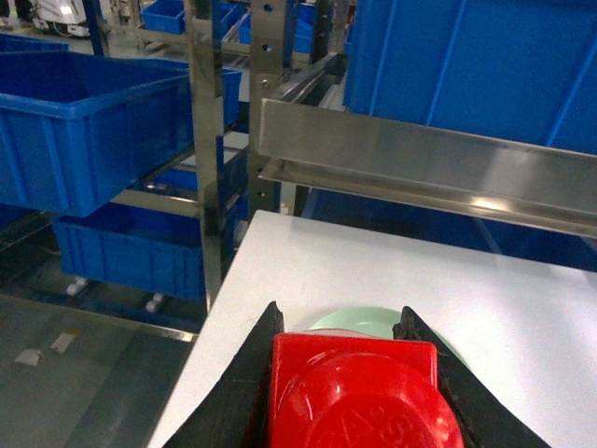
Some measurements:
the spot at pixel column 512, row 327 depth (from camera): 17.7in
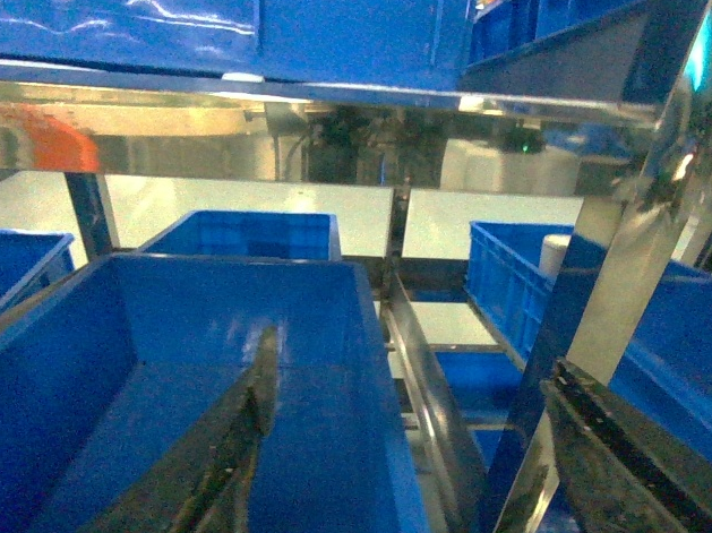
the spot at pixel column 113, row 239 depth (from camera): 40.6in
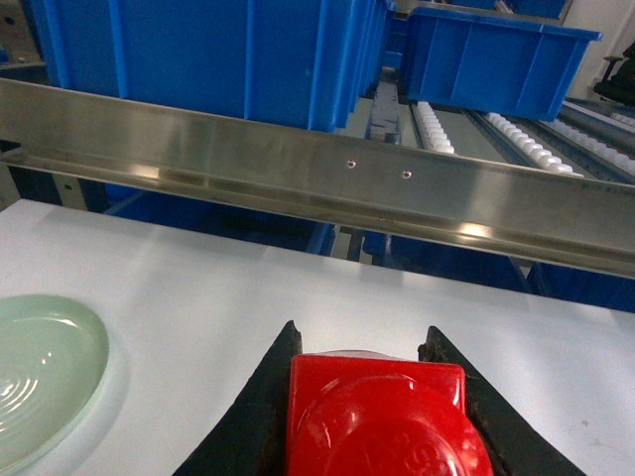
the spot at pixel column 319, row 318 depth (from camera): 17.4in
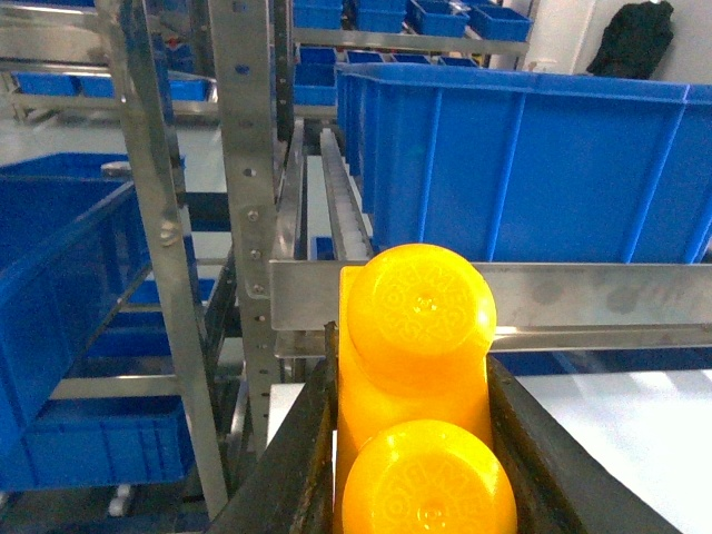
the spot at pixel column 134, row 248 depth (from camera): 30.7in
